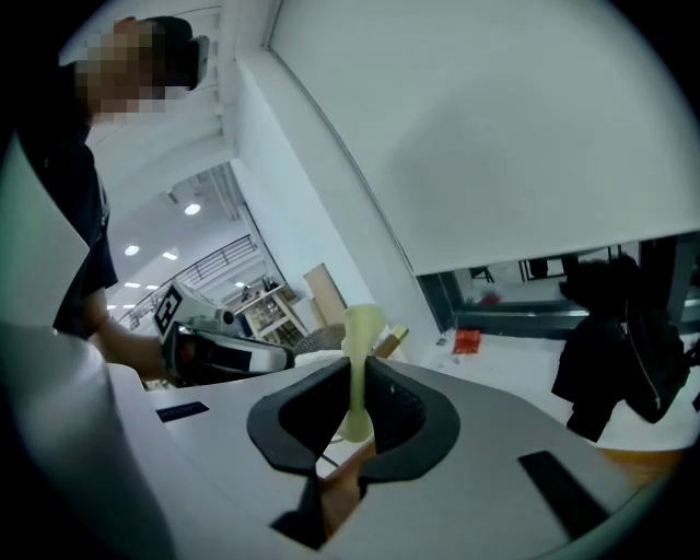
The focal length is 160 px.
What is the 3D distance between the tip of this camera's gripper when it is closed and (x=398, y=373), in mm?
39

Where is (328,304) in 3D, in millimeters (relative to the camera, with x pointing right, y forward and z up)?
(-204, 1164, -186)

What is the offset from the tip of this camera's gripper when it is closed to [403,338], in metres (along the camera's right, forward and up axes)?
(0.090, 0.178, -0.056)

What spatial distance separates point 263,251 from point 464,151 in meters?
6.495

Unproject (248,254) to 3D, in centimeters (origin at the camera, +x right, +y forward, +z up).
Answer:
(-439.8, 598.8, 98.9)

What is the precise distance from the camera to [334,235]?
1.976ft

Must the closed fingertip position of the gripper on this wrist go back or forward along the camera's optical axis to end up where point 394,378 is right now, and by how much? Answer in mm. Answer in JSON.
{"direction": "back", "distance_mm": 32}

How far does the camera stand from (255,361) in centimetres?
12.7

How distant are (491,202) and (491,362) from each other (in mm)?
538

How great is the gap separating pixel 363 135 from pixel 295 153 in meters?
0.263

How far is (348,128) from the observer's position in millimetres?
526

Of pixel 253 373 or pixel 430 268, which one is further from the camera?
pixel 430 268

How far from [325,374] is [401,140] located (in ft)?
1.982

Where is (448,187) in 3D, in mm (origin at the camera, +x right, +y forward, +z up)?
(257, 396, 256)

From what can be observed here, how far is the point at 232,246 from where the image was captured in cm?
574.9

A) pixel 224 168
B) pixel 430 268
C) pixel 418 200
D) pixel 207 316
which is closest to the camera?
pixel 207 316

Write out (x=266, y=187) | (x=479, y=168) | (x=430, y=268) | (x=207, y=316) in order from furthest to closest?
(x=266, y=187) > (x=430, y=268) > (x=479, y=168) > (x=207, y=316)

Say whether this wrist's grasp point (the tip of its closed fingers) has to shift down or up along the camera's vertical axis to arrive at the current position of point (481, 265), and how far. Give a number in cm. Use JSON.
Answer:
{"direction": "up", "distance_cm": 9.3}

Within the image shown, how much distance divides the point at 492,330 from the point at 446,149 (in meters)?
0.693

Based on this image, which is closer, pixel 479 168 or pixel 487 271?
pixel 479 168

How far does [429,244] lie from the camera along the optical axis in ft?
1.794

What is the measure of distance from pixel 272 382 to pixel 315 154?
73.1 cm

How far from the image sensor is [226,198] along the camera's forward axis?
457.1 cm

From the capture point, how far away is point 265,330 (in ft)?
4.922

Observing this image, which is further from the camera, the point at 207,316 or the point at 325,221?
the point at 325,221

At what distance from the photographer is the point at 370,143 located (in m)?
0.504

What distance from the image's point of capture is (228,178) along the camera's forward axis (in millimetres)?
3684
